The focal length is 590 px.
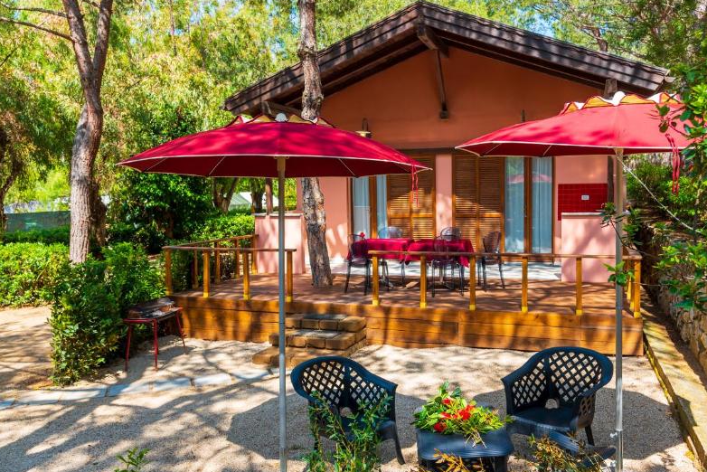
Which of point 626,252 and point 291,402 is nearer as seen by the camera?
point 291,402

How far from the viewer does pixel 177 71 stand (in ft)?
62.5

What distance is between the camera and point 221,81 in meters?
22.2

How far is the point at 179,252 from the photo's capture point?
898 centimetres

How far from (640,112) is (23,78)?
14283 millimetres

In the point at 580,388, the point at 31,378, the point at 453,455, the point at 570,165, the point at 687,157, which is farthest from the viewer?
the point at 570,165

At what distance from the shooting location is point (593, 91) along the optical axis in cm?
1003

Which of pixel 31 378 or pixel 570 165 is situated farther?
pixel 570 165

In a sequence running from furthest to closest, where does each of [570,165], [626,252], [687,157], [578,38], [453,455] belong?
[578,38]
[570,165]
[626,252]
[453,455]
[687,157]

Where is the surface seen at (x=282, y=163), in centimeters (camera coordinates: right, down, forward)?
(-47, -48, 397)

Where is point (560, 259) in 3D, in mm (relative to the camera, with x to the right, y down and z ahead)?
(3754, 436, 10477)

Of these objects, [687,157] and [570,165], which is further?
[570,165]

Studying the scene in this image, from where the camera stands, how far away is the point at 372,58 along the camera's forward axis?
34.9 feet

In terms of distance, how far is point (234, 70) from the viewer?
76.1 ft

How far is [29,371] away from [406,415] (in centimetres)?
463

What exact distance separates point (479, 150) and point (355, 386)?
6.68ft

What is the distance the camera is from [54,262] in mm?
11707

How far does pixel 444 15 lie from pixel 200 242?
5.10m

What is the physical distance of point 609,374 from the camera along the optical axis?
3946 mm

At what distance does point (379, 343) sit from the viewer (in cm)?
771

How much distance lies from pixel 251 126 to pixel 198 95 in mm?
16232

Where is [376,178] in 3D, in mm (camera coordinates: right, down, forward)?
(468, -1132, 11699)

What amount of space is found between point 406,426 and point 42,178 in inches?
540
